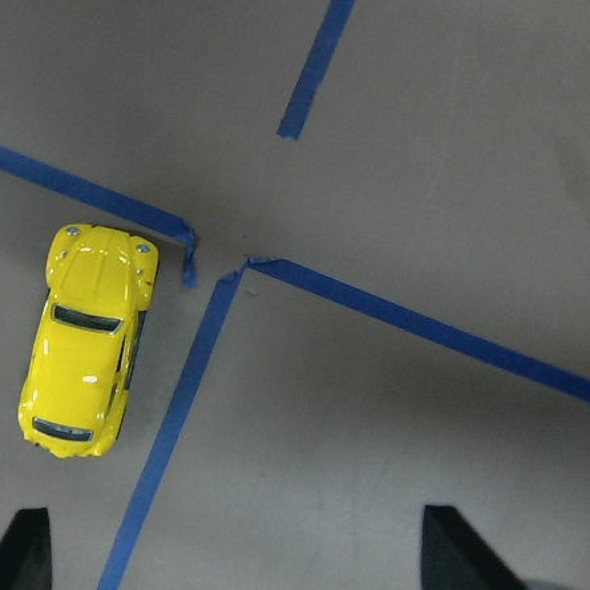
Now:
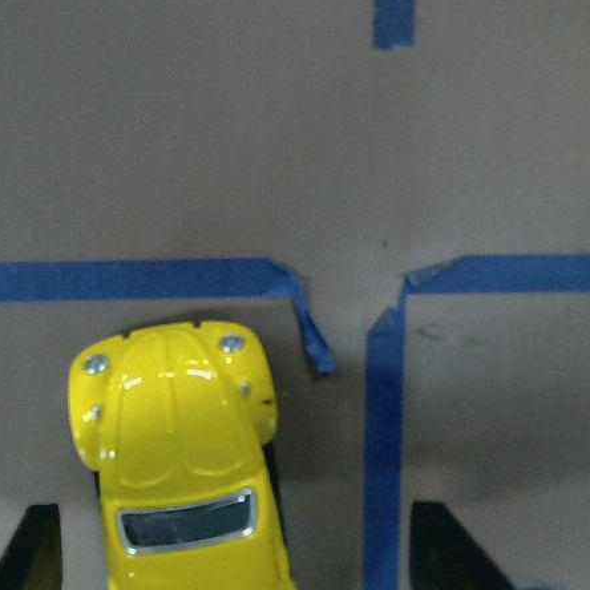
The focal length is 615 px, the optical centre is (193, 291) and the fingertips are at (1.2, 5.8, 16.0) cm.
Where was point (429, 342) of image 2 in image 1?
[249, 296]
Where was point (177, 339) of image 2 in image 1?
[117, 237]
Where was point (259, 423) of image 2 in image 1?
[141, 293]
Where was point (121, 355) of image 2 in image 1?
[86, 233]
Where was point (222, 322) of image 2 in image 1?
[144, 239]
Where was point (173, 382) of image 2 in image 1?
[105, 257]
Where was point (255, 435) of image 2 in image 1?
[136, 296]
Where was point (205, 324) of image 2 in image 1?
[135, 236]
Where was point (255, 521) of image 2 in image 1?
[117, 330]
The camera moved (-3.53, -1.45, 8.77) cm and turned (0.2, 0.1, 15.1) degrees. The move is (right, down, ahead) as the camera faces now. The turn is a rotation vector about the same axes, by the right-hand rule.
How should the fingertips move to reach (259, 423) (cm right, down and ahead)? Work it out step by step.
Match in image 1: (141, 293)
Lens distortion: small
Corrected for the turn = (141, 293) rotated by (-0.2, -0.1, -15.1) degrees = (143, 309)
Disparity in x = 143 - 259 = -116 px
Pixels from centre = 143 - 193 = -50 px
Depth = (focal length × move right - pixels from centre × move ahead) / disparity = (615 × (-3.53) - (-50) × 8.77) / (-116) = (-2170.95 - (-438.5)) / (-116) = -1732.45 / (-116) = 14.9 cm
Right of the camera = (x - centre x) × depth / focal length = (259 - 193) × 14.9 / 615 = 1.6 cm
Down from the camera = (y - centre y) × depth / focal length = (423 - 291) × 14.9 / 615 = 3.2 cm
Offset = (right, down, depth) - fingertips = (1.6, 3.2, 14.9) - (1.2, 5.8, 16.0) = (0.4, -2.6, -1.1) cm
Between the fingers? no
